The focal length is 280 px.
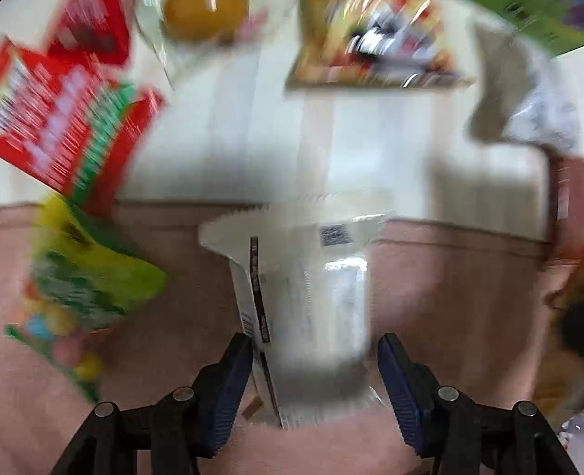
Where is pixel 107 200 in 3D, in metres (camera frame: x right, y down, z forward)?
(-0.081, -0.018, 0.106)

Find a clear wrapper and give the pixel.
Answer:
[205,8]

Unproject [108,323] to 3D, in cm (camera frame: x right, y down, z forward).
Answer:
(-8.8, 3.8, 11.1)

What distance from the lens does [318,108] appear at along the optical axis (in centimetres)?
11.4

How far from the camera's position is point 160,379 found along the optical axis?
0.394ft

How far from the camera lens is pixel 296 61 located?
0.360 feet

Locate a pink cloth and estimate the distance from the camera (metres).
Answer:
[450,283], 0.134 metres

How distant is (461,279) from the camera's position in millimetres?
135

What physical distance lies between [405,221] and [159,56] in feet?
0.455

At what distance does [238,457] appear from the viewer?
139 millimetres

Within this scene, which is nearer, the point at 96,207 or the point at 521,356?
the point at 96,207

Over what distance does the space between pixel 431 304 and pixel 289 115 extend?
116 millimetres

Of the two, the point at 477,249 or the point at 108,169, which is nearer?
the point at 108,169

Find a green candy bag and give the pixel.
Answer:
(81, 291)

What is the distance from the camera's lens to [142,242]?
0.112m

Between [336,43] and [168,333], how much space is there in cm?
15.2

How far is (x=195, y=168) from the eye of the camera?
110 mm

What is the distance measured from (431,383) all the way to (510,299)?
0.402 ft

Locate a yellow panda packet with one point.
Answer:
(381, 37)

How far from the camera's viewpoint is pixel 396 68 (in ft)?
0.370
